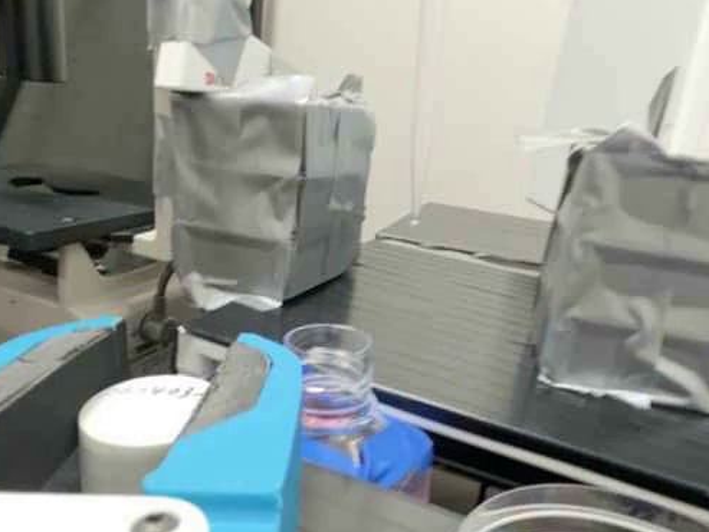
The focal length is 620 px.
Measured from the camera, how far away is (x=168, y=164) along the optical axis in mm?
381

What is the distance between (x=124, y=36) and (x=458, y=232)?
74.5 centimetres

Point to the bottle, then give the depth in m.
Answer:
[383, 452], 0.232 m

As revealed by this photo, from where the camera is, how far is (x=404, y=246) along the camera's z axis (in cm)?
57.2

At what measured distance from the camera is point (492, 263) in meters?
0.55

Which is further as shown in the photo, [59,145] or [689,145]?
[59,145]

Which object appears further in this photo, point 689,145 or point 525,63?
point 525,63

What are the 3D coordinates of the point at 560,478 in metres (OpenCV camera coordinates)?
(0.083, 0.085, 0.249)

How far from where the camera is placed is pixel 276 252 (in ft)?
1.17

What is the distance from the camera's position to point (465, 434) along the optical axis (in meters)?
0.26

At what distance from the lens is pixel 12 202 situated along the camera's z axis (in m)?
0.43

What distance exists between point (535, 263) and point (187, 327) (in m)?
0.34

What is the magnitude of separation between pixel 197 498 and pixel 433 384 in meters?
0.22

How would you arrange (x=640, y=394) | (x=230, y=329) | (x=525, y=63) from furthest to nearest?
(x=525, y=63) > (x=230, y=329) > (x=640, y=394)

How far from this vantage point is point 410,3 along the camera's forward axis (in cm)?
108.7

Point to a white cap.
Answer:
(130, 417)

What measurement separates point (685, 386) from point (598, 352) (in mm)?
40

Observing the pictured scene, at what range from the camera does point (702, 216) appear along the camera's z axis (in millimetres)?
270

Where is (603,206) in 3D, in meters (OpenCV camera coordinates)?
(0.109, -0.026, 0.278)
